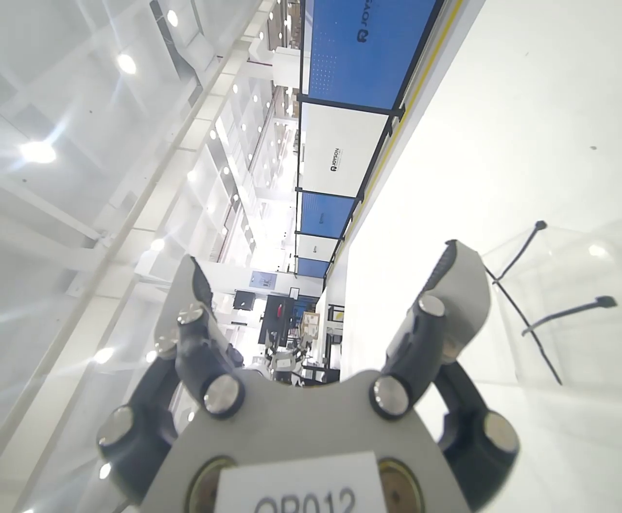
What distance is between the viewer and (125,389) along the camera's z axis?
5.776 metres

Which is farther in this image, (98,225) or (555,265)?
(98,225)

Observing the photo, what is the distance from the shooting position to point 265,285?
20.113ft

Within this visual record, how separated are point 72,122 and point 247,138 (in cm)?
490.8

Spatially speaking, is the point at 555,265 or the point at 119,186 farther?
the point at 119,186

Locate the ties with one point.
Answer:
[547, 318]

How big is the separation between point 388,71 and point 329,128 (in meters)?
0.776

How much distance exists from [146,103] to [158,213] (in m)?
3.071

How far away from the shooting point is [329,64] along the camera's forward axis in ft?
6.646

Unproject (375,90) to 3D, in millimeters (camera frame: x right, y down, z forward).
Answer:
(601, -1544, 2191)

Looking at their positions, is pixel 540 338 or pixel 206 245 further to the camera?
pixel 206 245

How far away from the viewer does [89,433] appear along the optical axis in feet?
16.101

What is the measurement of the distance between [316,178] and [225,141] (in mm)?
6407

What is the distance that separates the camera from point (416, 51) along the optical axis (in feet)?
6.255

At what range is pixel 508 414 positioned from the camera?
0.185 m

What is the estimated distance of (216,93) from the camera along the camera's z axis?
7.783 metres

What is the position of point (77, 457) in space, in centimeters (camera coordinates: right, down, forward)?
(-532.5, 474.5, 468.9)

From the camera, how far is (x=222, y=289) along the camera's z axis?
6008mm
